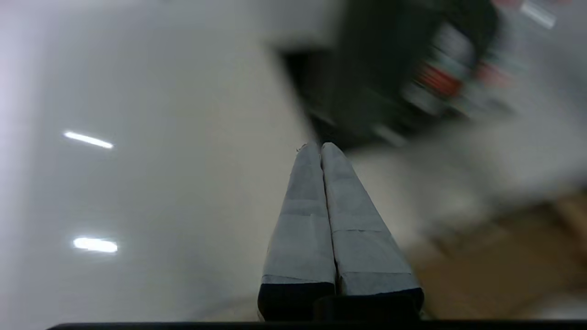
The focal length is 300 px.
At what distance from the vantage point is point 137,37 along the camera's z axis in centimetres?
57.4

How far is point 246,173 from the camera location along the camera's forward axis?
1.444ft

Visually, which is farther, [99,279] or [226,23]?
[226,23]

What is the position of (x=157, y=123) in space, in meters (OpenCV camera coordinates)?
(-0.218, -0.072, 0.474)

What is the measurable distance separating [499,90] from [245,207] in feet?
1.728

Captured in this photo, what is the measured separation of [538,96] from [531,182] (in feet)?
0.695

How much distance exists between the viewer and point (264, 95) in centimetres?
52.1

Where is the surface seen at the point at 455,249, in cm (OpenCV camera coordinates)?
(22.2, 11.1, 40.8)

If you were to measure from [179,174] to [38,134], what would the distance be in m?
0.231

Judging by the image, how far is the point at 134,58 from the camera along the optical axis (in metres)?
0.544

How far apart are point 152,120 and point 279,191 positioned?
0.782ft

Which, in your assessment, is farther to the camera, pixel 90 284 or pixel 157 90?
pixel 157 90

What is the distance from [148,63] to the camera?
0.540m

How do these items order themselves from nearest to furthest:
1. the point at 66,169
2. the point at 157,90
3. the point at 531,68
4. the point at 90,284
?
the point at 90,284, the point at 66,169, the point at 157,90, the point at 531,68

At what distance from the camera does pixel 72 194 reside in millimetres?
405

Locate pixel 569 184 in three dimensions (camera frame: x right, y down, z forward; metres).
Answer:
(0.442, 0.026, 0.474)

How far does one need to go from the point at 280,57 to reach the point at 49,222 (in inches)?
17.59

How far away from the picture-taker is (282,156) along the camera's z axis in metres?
0.459

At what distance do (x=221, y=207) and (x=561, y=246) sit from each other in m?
0.487

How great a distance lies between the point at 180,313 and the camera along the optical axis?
34.3cm

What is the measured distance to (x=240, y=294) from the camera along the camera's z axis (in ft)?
1.174

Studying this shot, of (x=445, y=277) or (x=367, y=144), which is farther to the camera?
(x=367, y=144)

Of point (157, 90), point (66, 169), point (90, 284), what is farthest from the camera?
point (157, 90)
